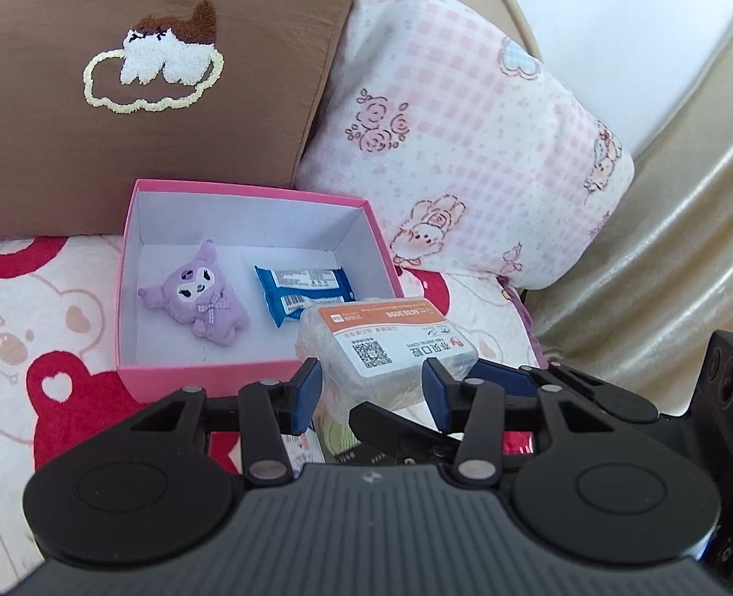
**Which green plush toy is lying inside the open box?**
The plush toy inside the open box is purple rather than green.

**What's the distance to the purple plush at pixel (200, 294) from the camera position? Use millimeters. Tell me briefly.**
Roughly 354 millimetres from the viewpoint.

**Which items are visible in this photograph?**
The photograph shows an open pink box containing a purple plush toy and a blue packet, a clear-wrapped package held by a black gripper, a brown pillow, a patterned pillow, and bedding with bear designs.

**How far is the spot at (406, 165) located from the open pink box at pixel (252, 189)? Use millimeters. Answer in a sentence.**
My estimate is 194 millimetres.

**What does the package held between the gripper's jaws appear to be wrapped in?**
Clear plastic

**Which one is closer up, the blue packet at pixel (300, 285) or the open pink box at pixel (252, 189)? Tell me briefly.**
The open pink box.

